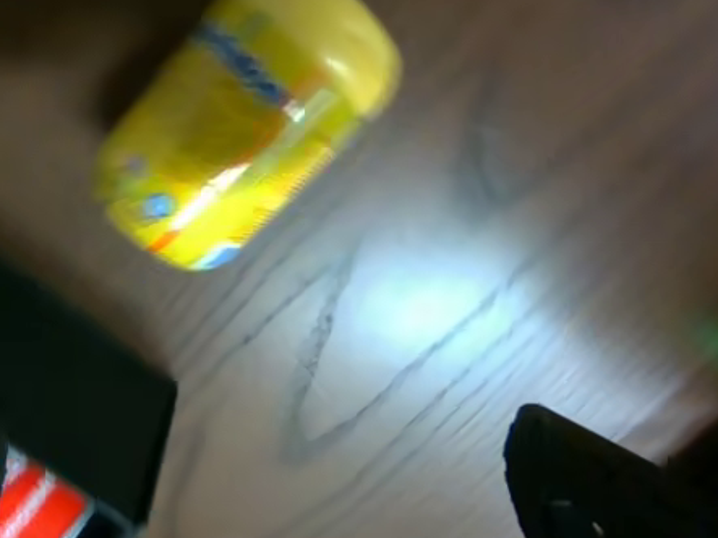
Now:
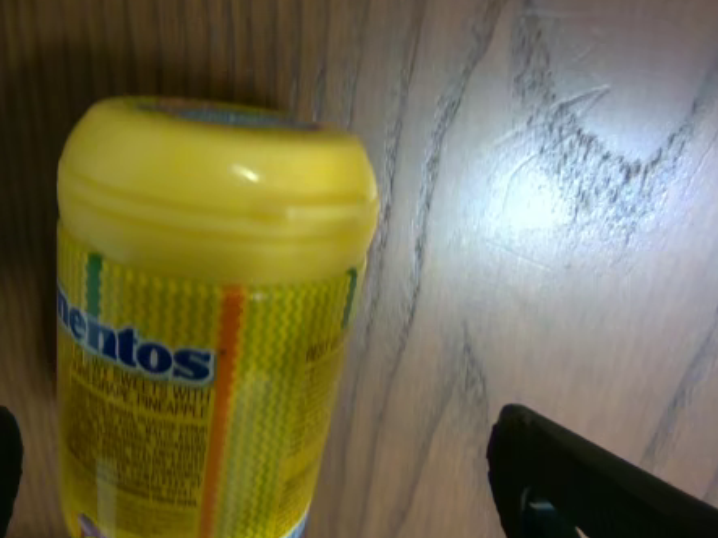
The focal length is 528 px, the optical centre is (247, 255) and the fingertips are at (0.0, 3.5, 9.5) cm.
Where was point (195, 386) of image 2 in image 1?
[265, 106]
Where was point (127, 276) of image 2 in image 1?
[273, 31]
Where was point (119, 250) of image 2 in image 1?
[279, 17]
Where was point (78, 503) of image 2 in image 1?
[137, 148]
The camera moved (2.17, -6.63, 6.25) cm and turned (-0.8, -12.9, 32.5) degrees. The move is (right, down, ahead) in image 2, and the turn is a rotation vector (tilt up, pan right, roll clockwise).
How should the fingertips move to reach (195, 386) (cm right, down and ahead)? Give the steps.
Same point in image 1: (265, 106)
Lens distortion: small
Corrected for the turn = (265, 106) rotated by (0.8, 12.9, -32.5) degrees = (293, 77)
Parallax in y = 77 - 386 = -309 px
Pixels from centre = 77 - 255 = -178 px
Depth = (focal length * move down - pixels from centre * move ahead) / parallax = (528 * (-6.63) - (-178) * 6.25) / (-309) = (-3500.64 - (-1112.5)) / (-309) = -2388.14 / (-309) = 7.7 cm
Right of the camera = (x - centre x) * depth / focal length = (195 - 247) * 7.7 / 528 = -0.8 cm
Down from the camera = (y - centre y) * depth / focal length = (386 - 255) * 7.7 / 528 = 1.9 cm
From the fingertips = (right, down, depth) - fingertips = (-0.8, 1.9, 7.7) - (0.0, 3.5, 9.5) = (-0.8, -1.6, -1.8) cm
Between the fingers? no
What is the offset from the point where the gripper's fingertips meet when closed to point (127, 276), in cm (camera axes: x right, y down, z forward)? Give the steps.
Same point in image 1: (273, 31)
Lens distortion: small
Corrected for the turn = (273, 31) rotated by (0.8, 12.9, -32.5) degrees = (258, 9)
Parallax in y = 9 - 276 = -267 px
Pixels from centre = 9 - 255 = -246 px
Depth = (focal length * move down - pixels from centre * move ahead) / parallax = (528 * (-6.63) - (-246) * 6.25) / (-267) = (-3500.64 - (-1537.5)) / (-267) = -1963.14 / (-267) = 7.4 cm
Right of the camera = (x - centre x) * depth / focal length = (127 - 247) * 7.4 / 528 = -1.7 cm
Down from the camera = (y - centre y) * depth / focal length = (276 - 255) * 7.4 / 528 = 0.3 cm
From the fingertips = (right, down, depth) - fingertips = (-1.7, 0.3, 7.4) - (0.0, 3.5, 9.5) = (-1.7, -3.2, -2.1) cm
Between the fingers? no
